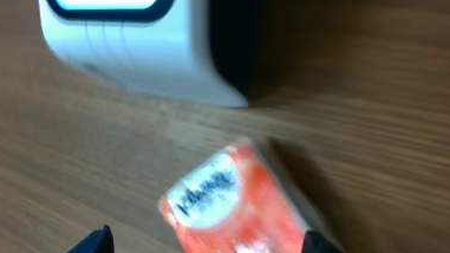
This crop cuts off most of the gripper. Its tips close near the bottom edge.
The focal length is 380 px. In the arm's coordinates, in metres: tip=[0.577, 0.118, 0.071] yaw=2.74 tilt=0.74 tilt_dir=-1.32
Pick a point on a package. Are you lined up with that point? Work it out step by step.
Package: pixel (232, 214)
Going straight down, the gripper lands at: (282, 217)
Error right in the image ≈ -0.021 m
Error up in the image ≈ 0.000 m
Image right, in the arm's axes = (cos(yaw), sin(yaw)) = (cos(2.74), sin(2.74)) = (-0.920, 0.391)
Image up, in the arm's axes = (-sin(yaw), cos(yaw)) = (-0.391, -0.920)
Move = error right × image right + error up × image up = -0.021 × (-0.920, 0.391) + 0.000 × (-0.391, -0.920) = (0.019, -0.008) m
New position = tip + move = (0.577, 0.118) + (0.019, -0.008) = (0.596, 0.110) m
Distance to move = √(0.019² + (-0.008)²) = 0.021 m
Lined up (within 0.02 m)? 0.021 ≥ 0.02, so no
